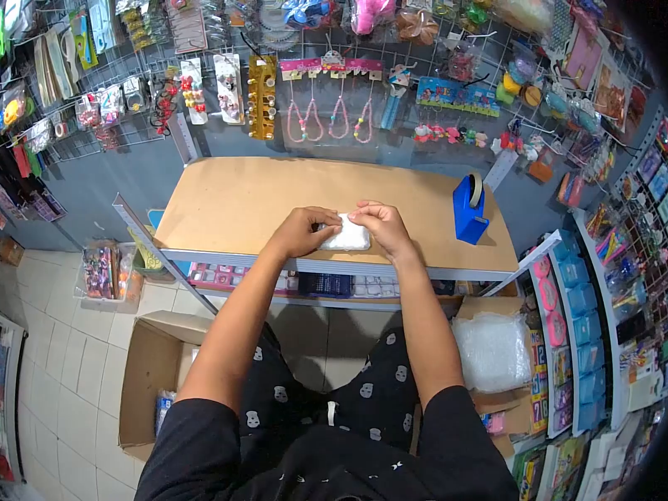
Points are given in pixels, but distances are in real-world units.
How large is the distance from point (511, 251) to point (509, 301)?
615mm

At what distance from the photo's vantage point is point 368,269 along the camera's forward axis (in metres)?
0.728

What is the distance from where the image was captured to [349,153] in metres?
0.645

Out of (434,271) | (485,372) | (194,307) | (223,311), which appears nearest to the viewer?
(223,311)

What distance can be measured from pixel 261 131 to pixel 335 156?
207 millimetres

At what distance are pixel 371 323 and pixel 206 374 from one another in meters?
0.903

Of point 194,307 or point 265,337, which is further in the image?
point 194,307

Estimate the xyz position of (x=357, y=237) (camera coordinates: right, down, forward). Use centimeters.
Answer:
(4.6, -2.6, 49.9)

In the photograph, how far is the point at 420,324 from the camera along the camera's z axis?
392 mm

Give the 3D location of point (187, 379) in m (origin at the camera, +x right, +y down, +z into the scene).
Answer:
(-0.192, 0.176, 0.273)

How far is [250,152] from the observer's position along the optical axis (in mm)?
660

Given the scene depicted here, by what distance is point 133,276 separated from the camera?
102.8 cm

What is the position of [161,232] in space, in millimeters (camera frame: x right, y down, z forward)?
(-380, -42, 478)

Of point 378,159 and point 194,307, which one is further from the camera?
point 194,307

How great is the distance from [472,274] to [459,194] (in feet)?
0.657

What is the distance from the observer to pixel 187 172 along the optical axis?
0.569 meters

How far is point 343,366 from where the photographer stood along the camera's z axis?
3.524 feet

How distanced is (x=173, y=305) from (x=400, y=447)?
119.4 cm

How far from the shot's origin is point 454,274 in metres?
0.552

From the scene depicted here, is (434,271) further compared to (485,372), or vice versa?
(485,372)

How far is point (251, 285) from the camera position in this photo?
38.5 centimetres

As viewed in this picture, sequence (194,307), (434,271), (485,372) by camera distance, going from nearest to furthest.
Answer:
1. (434,271)
2. (485,372)
3. (194,307)

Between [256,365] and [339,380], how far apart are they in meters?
0.571
